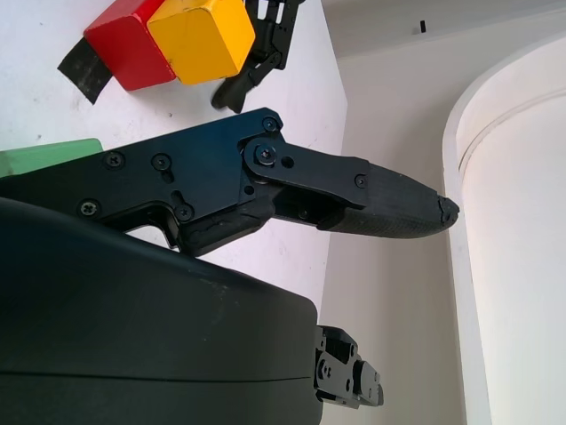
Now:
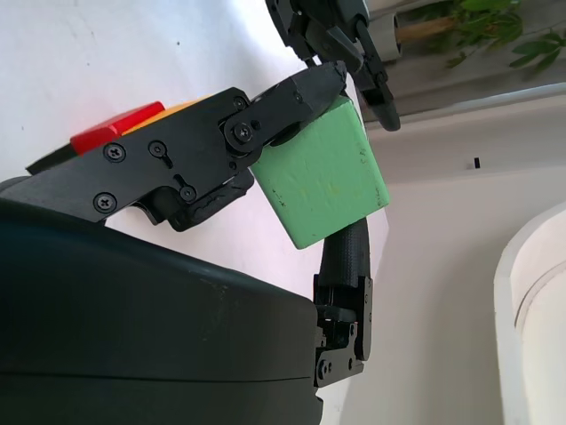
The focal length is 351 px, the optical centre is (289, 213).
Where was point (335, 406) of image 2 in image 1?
[320, 261]
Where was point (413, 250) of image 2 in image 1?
[370, 122]
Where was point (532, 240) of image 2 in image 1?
[473, 101]
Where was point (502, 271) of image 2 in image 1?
[449, 131]
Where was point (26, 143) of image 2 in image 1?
[48, 41]
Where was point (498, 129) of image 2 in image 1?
out of view
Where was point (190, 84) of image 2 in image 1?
out of view
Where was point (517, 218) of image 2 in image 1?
[461, 81]
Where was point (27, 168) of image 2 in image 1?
[57, 69]
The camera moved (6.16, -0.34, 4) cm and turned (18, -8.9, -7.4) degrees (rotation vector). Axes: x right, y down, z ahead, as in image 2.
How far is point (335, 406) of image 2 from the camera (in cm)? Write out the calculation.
Match in image 1: (320, 261)
Lens distortion: small
Without the rotation = (320, 261) rotated by (-18, 8.9, 7.4) degrees = (368, 394)
Disparity in x = 368 - 335 = 33 px
Pixels from centre = 368 - 289 = 79 px
Depth = (focal length * move right - pixels from centre * move ahead) / disparity = (351 * 6.16 - 79 * 4) / 33 = (2162.16 - 316) / 33 = 1846.16 / 33 = 55.9 cm
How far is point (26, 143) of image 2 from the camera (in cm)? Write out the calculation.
Match in image 1: (48, 41)
Lens distortion: small
Without the rotation = (48, 41) rotated by (-18, 8.9, 7.4) degrees = (153, 150)
Disparity in x = 153 - 26 = 127 px
Pixels from centre = 153 - 289 = -136 px
Depth = (focal length * move right - pixels from centre * move ahead) / disparity = (351 * 6.16 - (-136) * 4) / 127 = (2162.16 - (-544)) / 127 = 2706.16 / 127 = 21.3 cm
